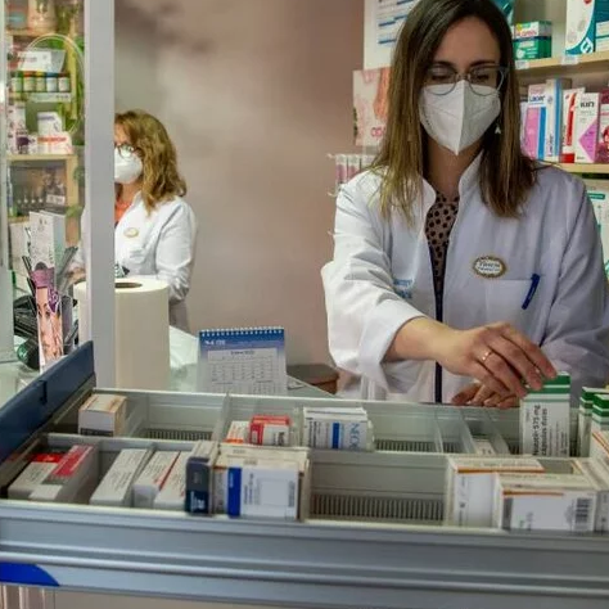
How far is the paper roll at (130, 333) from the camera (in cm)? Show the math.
Endpoints: (127, 277), (127, 389)
Physical size ≈ 25.3 cm
Size in the image = 389 - 277 = 112 px
Focal length ≈ 900 px
Distance from the camera = focal length × physical size / size in the image = 900 × 25.3 / 112 = 203.3 cm
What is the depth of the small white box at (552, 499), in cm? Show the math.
Endpoints: (495, 503), (597, 503)
Physical size ≈ 9.1 cm
Size in the image = 597 - 495 = 102 px
Distance from the camera = focal length × physical size / size in the image = 900 × 9.1 / 102 = 80.3 cm
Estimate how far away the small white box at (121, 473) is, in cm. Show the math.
Endpoints: (90, 503), (152, 450)
Physical size ≈ 8.2 cm
Size in the image = √((152 - 90)² + (503 - 450)²) = 82 px
Distance from the camera = focal length × physical size / size in the image = 900 × 8.2 / 82 = 90.0 cm
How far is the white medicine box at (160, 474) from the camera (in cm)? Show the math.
Endpoints: (132, 503), (183, 451)
Physical size ≈ 7.2 cm
Size in the image = √((183 - 132)² + (503 - 451)²) = 73 px
Distance from the camera = focal length × physical size / size in the image = 900 × 7.2 / 73 = 88.8 cm
